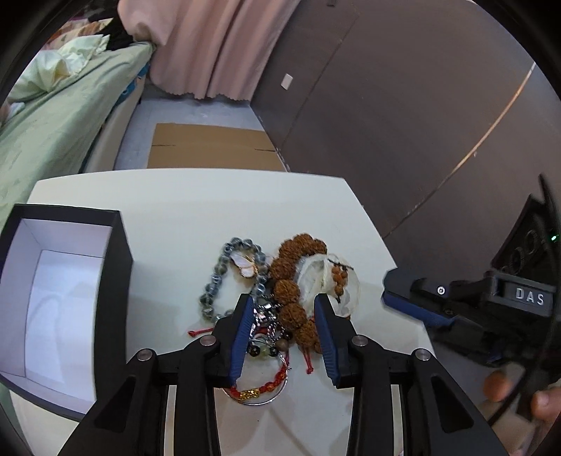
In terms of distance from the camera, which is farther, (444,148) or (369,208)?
(369,208)

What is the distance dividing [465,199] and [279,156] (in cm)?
94.0

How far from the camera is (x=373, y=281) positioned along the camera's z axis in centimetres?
22.4

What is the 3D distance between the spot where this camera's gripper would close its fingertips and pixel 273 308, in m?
0.03

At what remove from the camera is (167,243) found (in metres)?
0.16

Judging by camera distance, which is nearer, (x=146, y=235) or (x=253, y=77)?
(x=146, y=235)

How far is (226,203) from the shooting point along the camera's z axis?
205 mm

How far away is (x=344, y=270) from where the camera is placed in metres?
0.16

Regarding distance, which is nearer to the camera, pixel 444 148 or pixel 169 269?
pixel 169 269

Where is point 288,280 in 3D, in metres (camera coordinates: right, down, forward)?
(0.004, 0.026, 0.152)

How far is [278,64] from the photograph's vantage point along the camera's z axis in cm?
101.5

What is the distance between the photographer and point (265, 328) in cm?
14.7

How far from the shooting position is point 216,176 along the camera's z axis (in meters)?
0.22

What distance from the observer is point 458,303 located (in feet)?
0.30

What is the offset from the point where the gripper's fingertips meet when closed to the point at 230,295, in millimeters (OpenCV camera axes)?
(-39, 4, 28)

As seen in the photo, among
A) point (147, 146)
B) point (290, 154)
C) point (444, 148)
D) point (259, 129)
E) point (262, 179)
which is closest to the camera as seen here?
point (262, 179)

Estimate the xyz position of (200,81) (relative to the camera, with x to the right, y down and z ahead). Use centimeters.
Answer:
(-52.5, -104.1, 101.4)

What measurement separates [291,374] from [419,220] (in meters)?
0.56

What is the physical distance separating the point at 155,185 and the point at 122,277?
0.361 feet

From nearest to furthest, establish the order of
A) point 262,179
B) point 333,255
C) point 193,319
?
point 193,319 < point 333,255 < point 262,179

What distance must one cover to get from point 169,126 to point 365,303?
1218 mm

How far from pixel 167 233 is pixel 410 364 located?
0.18 meters

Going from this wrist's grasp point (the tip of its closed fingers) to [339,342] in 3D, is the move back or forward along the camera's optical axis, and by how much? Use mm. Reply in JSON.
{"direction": "back", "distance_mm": 53}

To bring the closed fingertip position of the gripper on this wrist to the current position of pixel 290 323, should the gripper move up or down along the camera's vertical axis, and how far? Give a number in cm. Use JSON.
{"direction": "down", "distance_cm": 1.9}

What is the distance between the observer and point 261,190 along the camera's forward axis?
234 mm

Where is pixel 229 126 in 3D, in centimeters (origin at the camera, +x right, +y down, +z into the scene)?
(-31.2, -69.4, 111.7)
